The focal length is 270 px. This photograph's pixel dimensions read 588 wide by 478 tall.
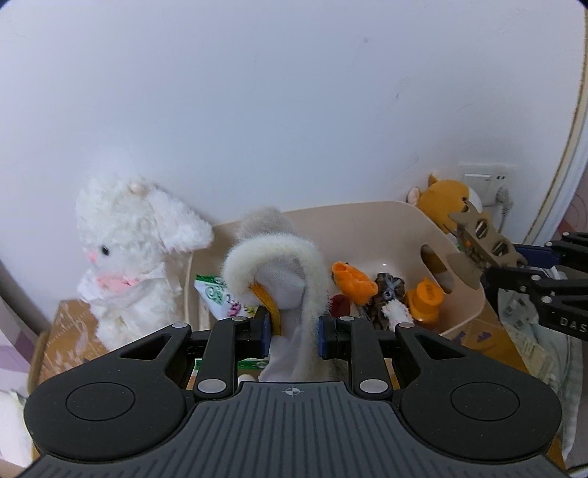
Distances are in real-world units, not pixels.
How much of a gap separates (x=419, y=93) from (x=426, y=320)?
0.893 ft

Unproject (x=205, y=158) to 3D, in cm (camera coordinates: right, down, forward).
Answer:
(-10.8, -10.3, 31.4)

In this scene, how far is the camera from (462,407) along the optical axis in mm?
46

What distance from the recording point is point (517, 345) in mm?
313

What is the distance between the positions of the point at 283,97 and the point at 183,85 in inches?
4.60

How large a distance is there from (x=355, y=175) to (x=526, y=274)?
24.4 centimetres

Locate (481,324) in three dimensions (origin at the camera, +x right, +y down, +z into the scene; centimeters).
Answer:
(28.7, 12.5, 33.1)

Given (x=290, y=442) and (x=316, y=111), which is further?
(x=316, y=111)

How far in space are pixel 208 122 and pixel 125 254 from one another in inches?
6.97

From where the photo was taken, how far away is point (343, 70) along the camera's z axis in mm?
260

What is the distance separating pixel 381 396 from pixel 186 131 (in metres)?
0.325

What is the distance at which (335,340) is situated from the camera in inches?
3.89

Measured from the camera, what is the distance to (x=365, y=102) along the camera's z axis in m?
0.283

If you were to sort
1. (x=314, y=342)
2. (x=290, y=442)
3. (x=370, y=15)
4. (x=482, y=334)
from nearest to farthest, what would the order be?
1. (x=290, y=442)
2. (x=314, y=342)
3. (x=370, y=15)
4. (x=482, y=334)

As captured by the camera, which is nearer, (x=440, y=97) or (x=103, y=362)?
(x=103, y=362)

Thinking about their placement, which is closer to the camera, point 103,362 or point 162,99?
point 103,362

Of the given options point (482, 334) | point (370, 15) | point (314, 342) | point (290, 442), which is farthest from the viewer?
point (482, 334)

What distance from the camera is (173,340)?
8.1 centimetres

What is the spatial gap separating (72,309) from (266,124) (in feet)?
1.414

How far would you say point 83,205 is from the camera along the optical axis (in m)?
0.200

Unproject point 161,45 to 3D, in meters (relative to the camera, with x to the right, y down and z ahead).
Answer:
(-0.145, -0.216, 0.215)

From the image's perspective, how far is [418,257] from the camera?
346 mm

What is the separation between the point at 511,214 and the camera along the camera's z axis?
1.235 ft
